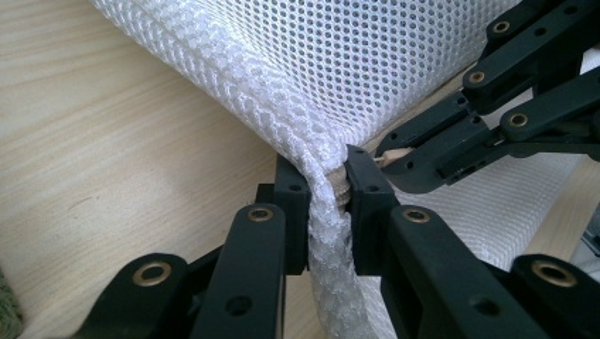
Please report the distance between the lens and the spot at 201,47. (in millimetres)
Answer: Close to 104 mm.
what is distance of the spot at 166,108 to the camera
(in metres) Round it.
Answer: Roughly 0.16 m.
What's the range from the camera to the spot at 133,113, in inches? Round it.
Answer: The spot at 133,113 sits about 6 in away.
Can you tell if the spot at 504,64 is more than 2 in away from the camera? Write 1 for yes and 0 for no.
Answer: 1
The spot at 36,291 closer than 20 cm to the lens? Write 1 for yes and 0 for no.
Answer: 1
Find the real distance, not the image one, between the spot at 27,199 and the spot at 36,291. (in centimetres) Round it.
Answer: Estimated: 4 cm.
